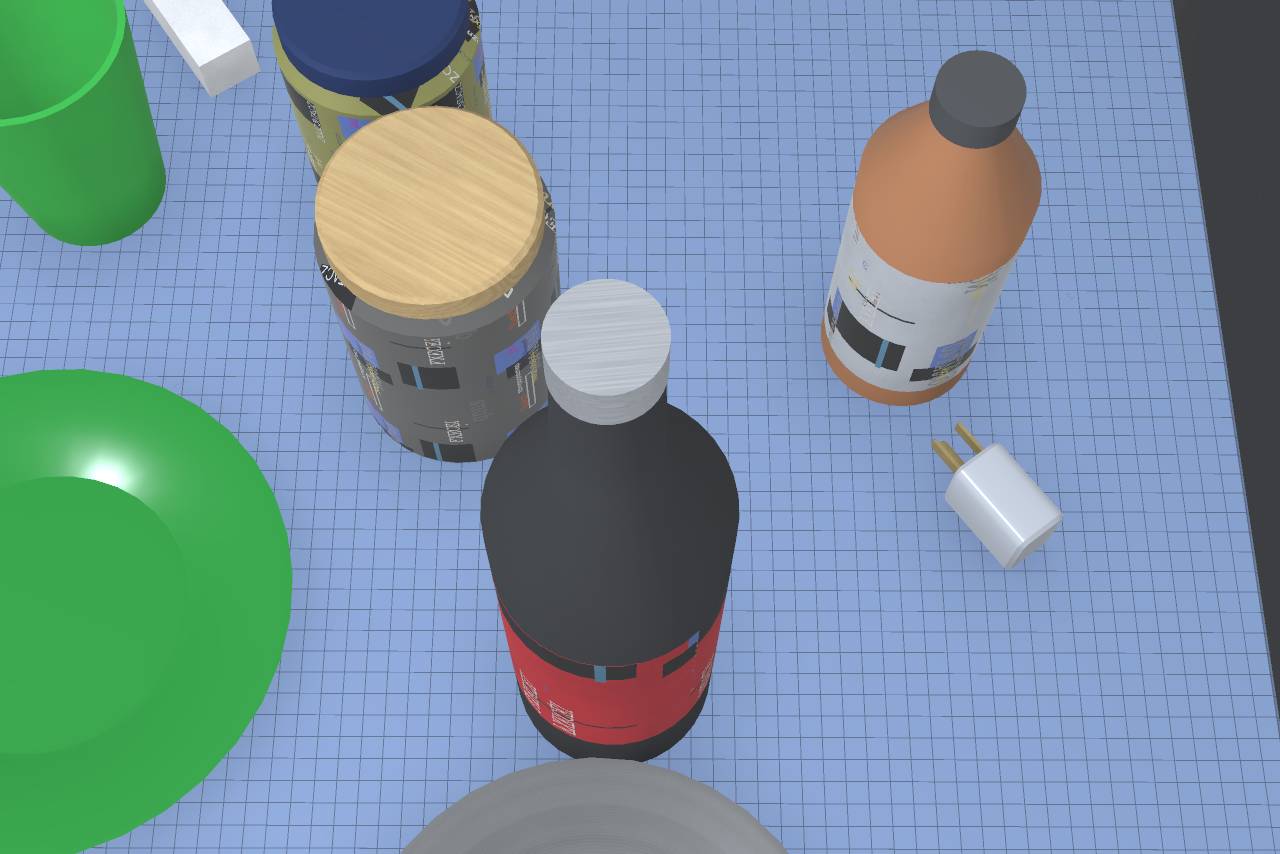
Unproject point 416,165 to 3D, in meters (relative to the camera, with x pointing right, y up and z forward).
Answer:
(-0.078, 0.091, 0.588)

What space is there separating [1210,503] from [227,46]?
0.468 m

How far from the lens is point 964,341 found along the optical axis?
2.178ft

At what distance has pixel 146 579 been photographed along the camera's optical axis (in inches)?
26.55

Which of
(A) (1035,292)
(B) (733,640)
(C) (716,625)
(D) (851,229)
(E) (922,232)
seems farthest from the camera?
(A) (1035,292)

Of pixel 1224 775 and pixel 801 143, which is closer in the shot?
pixel 1224 775

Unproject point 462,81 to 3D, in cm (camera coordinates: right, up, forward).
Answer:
(-6.7, 13.0, 63.4)

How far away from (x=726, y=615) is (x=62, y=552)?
0.880ft

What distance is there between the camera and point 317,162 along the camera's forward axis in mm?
678

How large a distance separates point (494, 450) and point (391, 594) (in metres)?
0.071

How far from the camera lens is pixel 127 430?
69.1cm

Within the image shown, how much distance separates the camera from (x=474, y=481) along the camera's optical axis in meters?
0.696

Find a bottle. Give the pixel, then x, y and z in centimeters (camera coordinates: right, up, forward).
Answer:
(932,234), at (10.2, 6.7, 58.7)

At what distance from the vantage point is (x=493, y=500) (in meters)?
0.484

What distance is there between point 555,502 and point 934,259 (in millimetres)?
208

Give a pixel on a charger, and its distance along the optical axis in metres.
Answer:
[998,500], 0.659 metres

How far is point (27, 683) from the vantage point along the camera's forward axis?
657 millimetres

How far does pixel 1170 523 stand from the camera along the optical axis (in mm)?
691

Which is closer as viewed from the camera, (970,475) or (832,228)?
(970,475)
